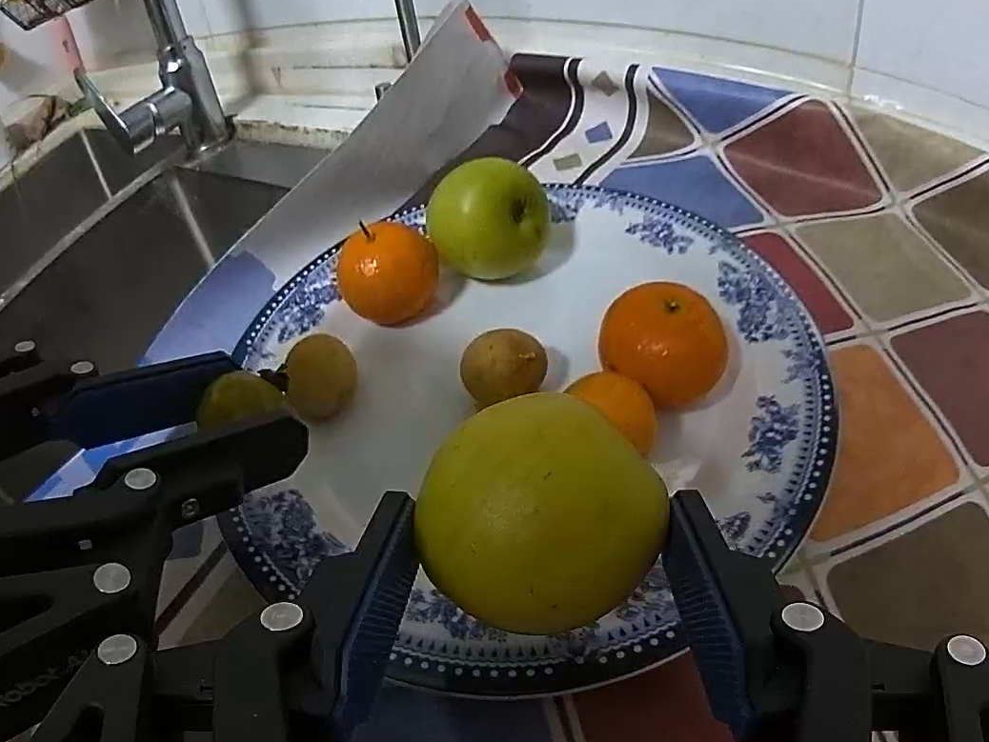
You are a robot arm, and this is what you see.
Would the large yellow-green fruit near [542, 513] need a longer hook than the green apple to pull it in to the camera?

No.

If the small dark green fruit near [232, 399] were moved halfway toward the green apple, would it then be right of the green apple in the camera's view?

No.

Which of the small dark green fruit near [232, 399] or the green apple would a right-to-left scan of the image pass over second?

The small dark green fruit.

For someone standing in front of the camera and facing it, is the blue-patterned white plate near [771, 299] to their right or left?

Left.

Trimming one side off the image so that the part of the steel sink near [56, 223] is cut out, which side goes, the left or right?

Left.

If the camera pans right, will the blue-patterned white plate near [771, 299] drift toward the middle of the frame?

Yes.

